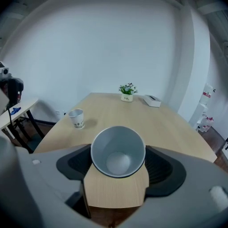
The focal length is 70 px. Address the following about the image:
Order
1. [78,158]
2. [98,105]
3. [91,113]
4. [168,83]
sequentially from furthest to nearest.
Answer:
[168,83] > [98,105] > [91,113] > [78,158]

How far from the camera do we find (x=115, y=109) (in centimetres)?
53.3

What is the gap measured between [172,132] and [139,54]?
0.859 m

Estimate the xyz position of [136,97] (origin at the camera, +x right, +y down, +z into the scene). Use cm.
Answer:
(27.3, -20.3, 79.5)

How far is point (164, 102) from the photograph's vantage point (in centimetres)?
88.2

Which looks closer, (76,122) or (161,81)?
(76,122)

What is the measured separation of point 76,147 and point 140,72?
0.920 meters

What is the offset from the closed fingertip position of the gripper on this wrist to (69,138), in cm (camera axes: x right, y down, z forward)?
(-21.0, 6.3, 16.8)

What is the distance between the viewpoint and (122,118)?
0.436m

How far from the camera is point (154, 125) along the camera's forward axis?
1.247 ft

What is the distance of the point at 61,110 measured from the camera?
108.9 cm

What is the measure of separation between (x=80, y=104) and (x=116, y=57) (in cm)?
65.5

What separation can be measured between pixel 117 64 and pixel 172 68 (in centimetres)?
73.2

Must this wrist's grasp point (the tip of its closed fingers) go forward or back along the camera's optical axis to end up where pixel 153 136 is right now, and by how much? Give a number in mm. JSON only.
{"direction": "forward", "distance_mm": 205}

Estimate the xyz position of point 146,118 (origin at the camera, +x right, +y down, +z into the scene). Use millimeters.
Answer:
(229, 36, 439)

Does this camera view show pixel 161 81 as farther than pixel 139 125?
Yes

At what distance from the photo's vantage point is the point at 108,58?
65.3 cm

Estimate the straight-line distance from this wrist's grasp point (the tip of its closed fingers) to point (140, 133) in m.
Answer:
0.267

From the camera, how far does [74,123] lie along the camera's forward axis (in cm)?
30.8

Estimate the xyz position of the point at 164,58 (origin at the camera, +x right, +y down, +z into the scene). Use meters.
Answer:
(0.615, -0.697, 0.563)

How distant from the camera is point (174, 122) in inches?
16.14

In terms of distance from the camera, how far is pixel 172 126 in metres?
0.376

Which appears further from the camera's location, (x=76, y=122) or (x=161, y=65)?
(x=161, y=65)

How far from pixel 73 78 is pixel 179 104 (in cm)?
147.7

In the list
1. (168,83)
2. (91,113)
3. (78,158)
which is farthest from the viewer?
(168,83)

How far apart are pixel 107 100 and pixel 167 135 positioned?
1.914 ft

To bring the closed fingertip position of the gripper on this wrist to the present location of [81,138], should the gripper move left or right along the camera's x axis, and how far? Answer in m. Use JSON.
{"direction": "left", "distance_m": 0.150}
